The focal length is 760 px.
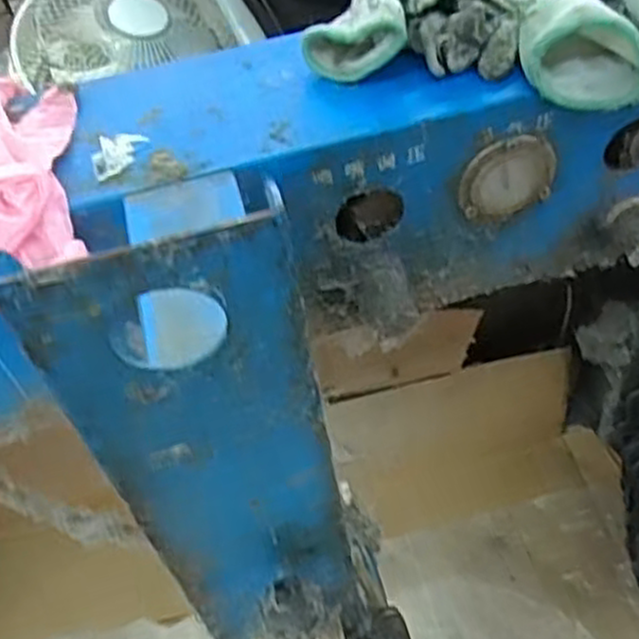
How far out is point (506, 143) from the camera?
0.41 m

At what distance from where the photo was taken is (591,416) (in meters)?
0.72

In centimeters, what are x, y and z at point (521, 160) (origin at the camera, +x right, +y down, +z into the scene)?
(11.3, -8.9, 42.0)

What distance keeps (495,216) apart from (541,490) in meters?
0.40

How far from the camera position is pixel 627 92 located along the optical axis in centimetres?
38.7

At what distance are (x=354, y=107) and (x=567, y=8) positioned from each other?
0.379 feet

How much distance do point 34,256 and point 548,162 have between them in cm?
27.7

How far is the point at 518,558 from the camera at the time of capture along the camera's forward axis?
0.68m

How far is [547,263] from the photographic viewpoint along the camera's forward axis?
0.49m

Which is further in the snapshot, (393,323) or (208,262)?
(393,323)

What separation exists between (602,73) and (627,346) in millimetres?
283

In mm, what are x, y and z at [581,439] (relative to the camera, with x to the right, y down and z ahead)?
(260, 119, 743)

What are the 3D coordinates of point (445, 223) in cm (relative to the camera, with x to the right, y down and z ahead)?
(7.4, -5.6, 44.2)

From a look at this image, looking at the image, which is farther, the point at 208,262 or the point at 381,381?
the point at 381,381

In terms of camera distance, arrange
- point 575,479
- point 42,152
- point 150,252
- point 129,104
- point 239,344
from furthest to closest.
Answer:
point 575,479, point 129,104, point 42,152, point 239,344, point 150,252

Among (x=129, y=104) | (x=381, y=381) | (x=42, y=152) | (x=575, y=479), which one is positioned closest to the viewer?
(x=42, y=152)

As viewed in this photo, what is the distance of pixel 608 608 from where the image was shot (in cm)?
64.8

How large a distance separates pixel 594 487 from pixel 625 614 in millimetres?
119

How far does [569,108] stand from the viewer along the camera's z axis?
0.39m

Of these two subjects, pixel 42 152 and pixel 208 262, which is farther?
pixel 42 152

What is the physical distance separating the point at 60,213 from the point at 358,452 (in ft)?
1.33

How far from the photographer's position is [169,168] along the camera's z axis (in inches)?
14.98

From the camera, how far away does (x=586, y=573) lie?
0.67m
